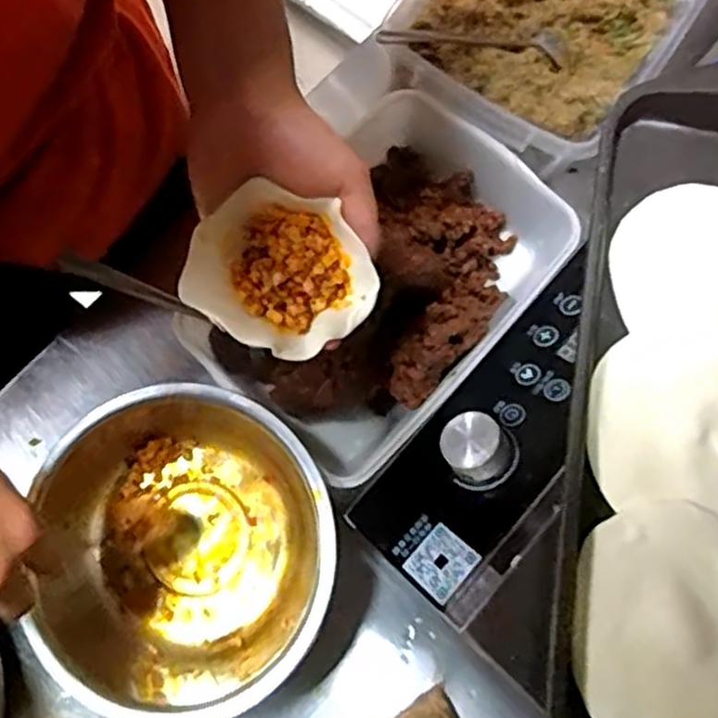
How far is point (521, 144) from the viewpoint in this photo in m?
0.576

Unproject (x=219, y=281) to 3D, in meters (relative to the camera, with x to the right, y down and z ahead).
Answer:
(-0.080, -0.045, 0.413)

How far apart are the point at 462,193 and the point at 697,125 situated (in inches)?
8.08

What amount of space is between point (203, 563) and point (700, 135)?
1.501 feet

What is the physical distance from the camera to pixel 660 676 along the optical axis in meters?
0.401

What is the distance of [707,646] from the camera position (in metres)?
0.402

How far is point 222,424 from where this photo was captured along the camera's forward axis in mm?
594

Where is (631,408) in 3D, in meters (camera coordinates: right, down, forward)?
(0.143, 0.023, 0.418)

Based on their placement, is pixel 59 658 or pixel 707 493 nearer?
pixel 707 493

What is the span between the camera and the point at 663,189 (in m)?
0.435

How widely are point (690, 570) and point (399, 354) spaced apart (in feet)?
0.762

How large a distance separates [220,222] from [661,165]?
0.260m

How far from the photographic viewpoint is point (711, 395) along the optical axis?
0.420m

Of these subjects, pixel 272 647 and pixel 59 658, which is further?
pixel 272 647

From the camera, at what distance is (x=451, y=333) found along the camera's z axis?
0.561 metres

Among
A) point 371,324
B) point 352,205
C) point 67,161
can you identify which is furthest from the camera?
point 371,324

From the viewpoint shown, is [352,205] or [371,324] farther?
[371,324]

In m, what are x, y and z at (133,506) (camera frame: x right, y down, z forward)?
(-0.180, 0.113, 0.593)

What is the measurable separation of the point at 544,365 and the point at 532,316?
0.043 meters

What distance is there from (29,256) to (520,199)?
37.8 centimetres

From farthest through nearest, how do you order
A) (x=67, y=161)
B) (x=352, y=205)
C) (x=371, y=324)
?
(x=371, y=324) → (x=67, y=161) → (x=352, y=205)

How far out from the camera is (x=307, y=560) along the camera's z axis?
1.916ft

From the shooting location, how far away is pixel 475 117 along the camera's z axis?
1.889ft
